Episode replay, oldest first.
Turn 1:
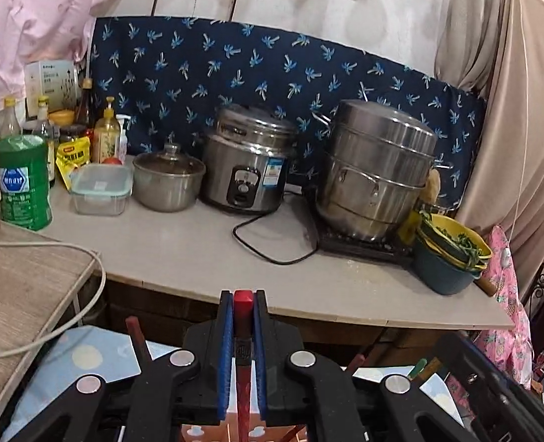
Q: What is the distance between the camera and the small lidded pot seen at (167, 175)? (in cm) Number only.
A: 67.8
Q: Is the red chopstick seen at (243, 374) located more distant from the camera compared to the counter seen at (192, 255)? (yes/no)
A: no
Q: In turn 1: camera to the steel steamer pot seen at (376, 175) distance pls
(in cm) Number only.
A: 66.3
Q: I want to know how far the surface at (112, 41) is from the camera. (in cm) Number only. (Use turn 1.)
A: 80.1
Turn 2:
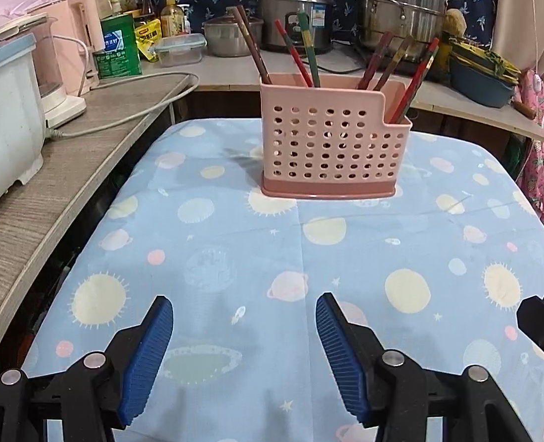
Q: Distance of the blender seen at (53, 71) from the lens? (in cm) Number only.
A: 44.2
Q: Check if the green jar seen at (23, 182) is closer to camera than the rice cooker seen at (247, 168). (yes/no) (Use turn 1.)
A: yes
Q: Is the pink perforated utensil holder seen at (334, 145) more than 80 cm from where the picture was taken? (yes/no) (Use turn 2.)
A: no
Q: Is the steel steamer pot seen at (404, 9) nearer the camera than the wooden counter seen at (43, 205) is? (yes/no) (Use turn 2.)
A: no
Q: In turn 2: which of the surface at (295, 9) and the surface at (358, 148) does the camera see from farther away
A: surface at (295, 9)
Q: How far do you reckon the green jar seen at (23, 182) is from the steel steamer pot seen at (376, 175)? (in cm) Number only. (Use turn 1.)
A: 74.2
